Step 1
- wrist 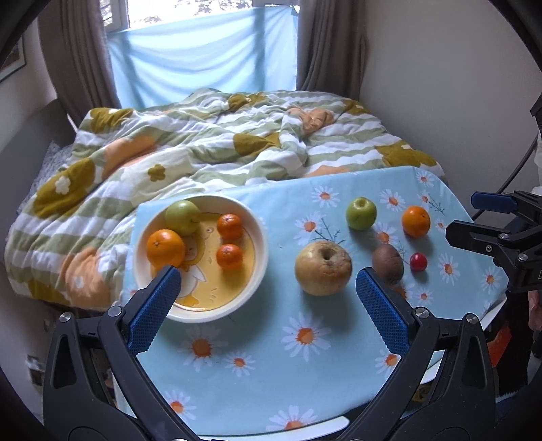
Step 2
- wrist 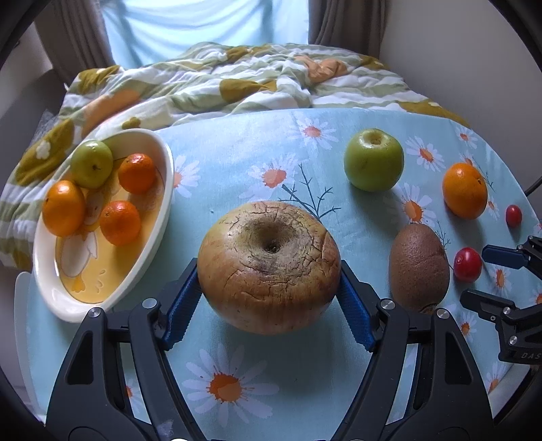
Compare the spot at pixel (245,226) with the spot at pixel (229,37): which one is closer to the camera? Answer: spot at pixel (245,226)
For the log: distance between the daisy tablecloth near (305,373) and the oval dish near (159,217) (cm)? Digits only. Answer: 14.0
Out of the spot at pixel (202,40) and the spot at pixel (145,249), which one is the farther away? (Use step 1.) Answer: spot at pixel (202,40)
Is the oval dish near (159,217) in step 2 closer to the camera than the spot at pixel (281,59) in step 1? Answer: Yes
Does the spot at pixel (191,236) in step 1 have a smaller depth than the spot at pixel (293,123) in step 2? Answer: No
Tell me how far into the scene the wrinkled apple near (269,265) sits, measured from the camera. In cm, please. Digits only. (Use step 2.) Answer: 8.1
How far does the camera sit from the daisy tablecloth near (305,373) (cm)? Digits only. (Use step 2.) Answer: 10.1
